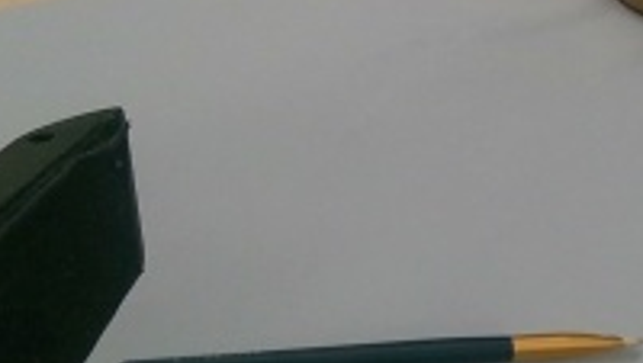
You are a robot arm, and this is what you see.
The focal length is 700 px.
What depth would a depth sensor at the camera report for the brush at pixel (371, 354)?
A) 61.6 cm
B) 28.9 cm
C) 42.2 cm
D) 19.8 cm
D
Could you estimate how far the surface at (24, 309) is from the camera?
A) 7.3 cm
B) 2.1 cm
C) 3.9 cm
A
Which one is farther, camera-wise: the surface at (528, 326) or the surface at (165, 94)?
A) the surface at (165, 94)
B) the surface at (528, 326)
A
Let me know the depth of the surface at (403, 155).
A) 12.5 cm
B) 57.3 cm
C) 5.8 cm
D) 26.7 cm
D
How far is the surface at (406, 226) from me, looking through this camera?
A) 24.2 cm
B) 15.0 cm
C) 39.0 cm
A
Distance of the surface at (4, 361) from camera < 3 cm?
A) No
B) Yes
A
Find the distance between the surface at (490, 72) and the camera.
A) 31.2 cm
B) 20.0 cm
C) 48.8 cm
A
